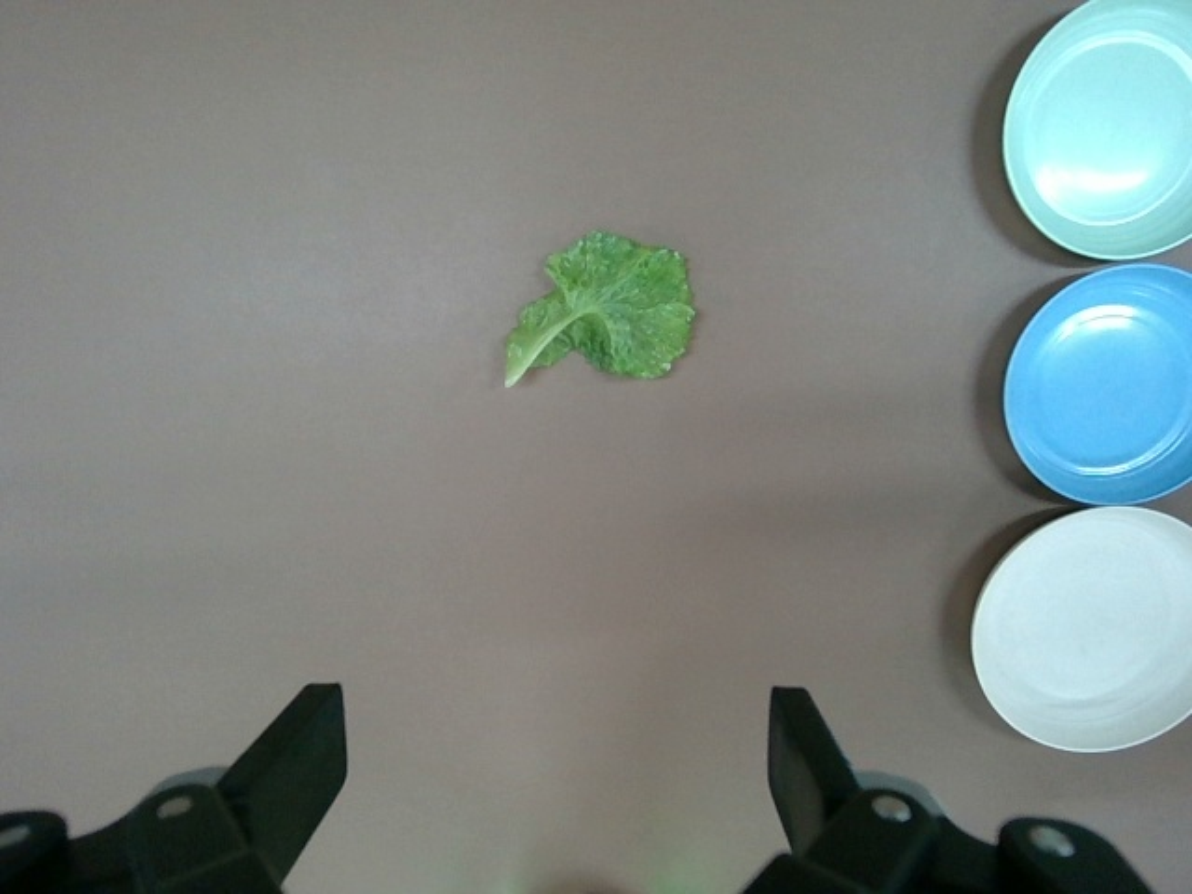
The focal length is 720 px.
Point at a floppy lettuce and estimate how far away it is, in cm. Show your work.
Pixel: (619, 308)
Opposite edges: (519, 311), (690, 300)
Size in pixels = √((690 − 519)² + (311 − 300)²) = 171 px
Real size ≈ 14.1 cm
Depth = focal length × real size / size in pixels = 720 × 14.1 / 171 = 59.4 cm
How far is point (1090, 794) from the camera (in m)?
0.671
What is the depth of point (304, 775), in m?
0.133
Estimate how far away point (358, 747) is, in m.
0.670
